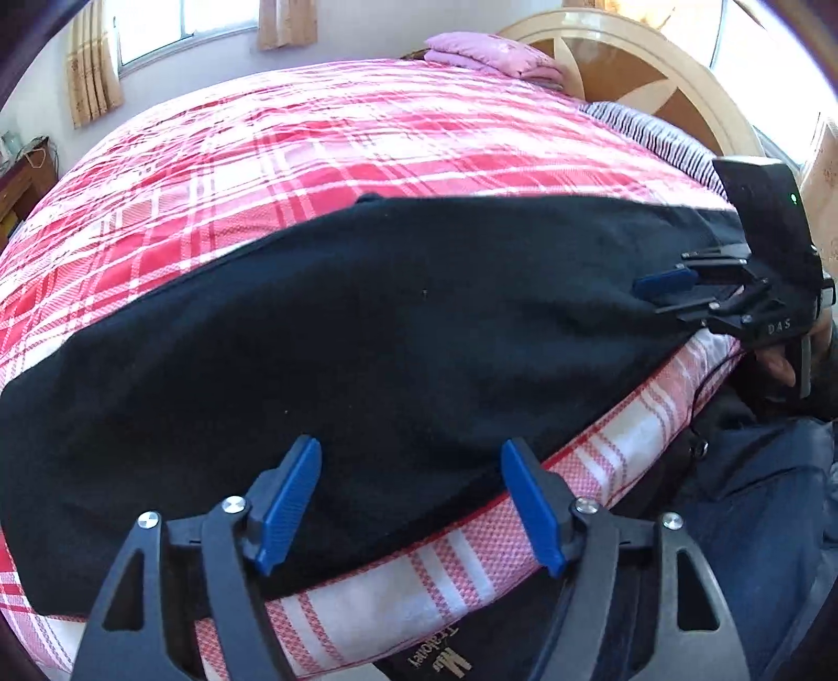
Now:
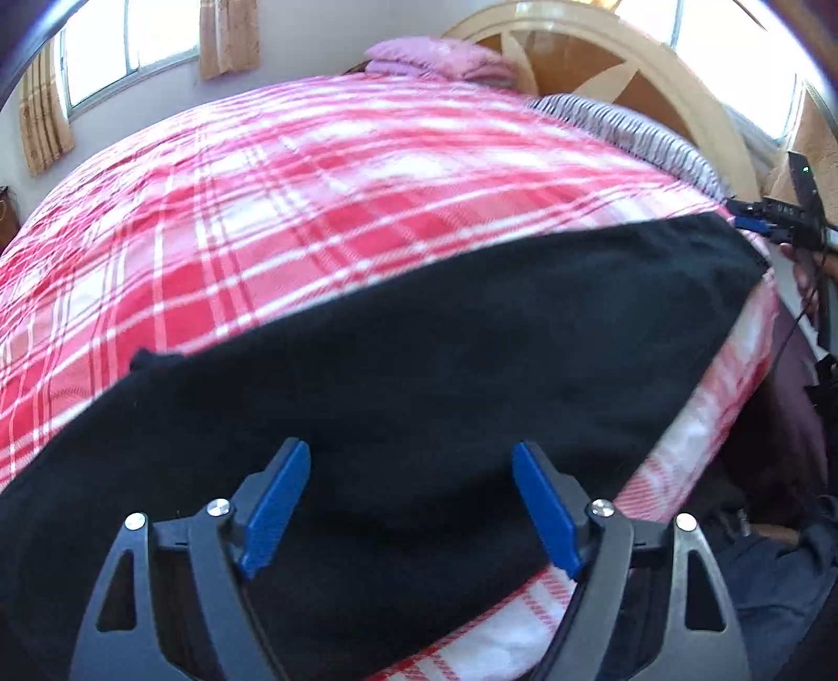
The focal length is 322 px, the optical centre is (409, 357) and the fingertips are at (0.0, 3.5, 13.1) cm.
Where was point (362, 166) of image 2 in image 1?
[476, 133]
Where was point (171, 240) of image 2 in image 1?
[333, 149]
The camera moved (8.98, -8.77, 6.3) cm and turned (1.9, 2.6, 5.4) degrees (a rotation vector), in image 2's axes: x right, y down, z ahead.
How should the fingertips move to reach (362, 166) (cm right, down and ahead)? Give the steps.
Same point in image 1: (476, 133)
Lens distortion: too large to triangulate
Estimated depth ≈ 27.5 cm
Right of the camera ≈ -4.6 cm
Down from the camera ≈ -18.8 cm
Offset = (right, down, depth) − fingertips = (-4.6, -18.8, 27.5) − (0.0, 3.5, 13.1) = (-4.6, -22.3, 14.4) cm
Between the fingers? no
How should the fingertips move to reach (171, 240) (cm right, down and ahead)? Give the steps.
Same point in image 1: (333, 149)
Lens distortion: too large to triangulate
Estimated depth ≈ 19.5 cm
Right of the camera ≈ -19.4 cm
Down from the camera ≈ -9.5 cm
Offset = (right, down, depth) − fingertips = (-19.4, -9.5, 19.5) − (0.0, 3.5, 13.1) = (-19.4, -13.0, 6.4) cm
Between the fingers? no
